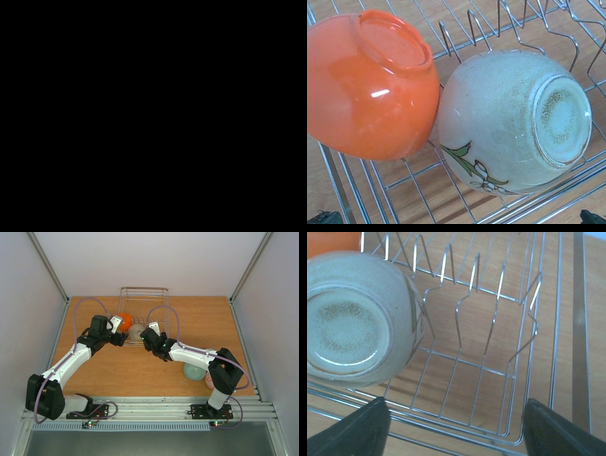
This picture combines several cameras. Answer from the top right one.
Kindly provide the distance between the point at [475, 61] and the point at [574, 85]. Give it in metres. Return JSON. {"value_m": 0.069}
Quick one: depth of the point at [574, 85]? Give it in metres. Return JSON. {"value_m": 0.182}
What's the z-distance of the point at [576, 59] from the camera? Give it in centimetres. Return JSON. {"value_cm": 30.7}
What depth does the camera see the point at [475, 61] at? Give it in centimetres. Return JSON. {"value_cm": 19.8}
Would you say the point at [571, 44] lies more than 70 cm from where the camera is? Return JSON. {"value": false}
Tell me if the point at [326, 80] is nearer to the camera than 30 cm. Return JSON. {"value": true}
